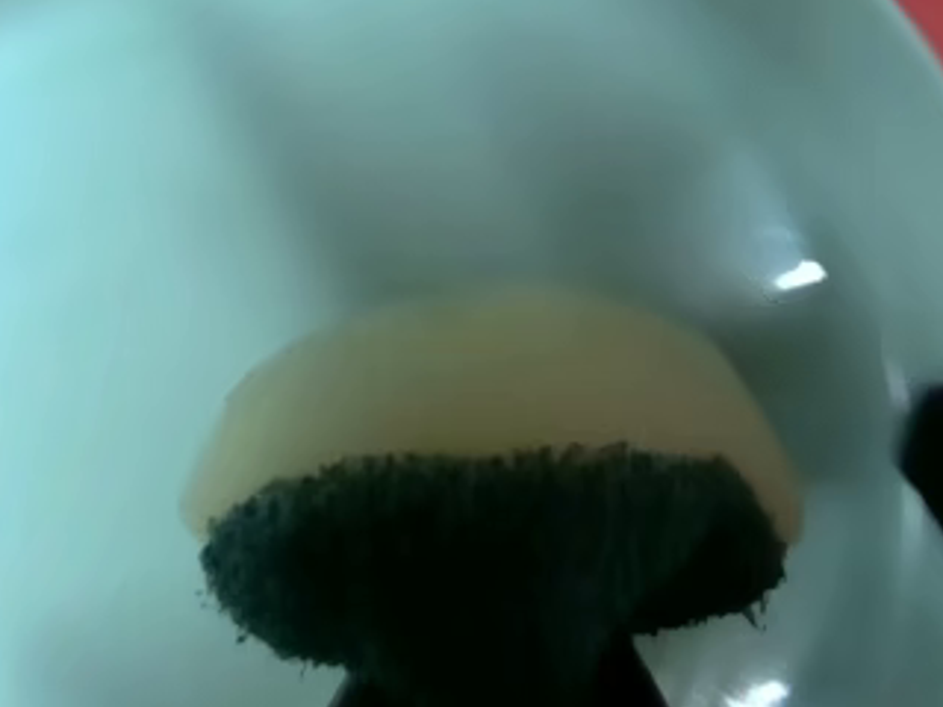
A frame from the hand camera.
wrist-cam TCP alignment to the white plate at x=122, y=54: Left: 4 centimeters, up: 5 centimeters.
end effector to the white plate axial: 3 centimeters.
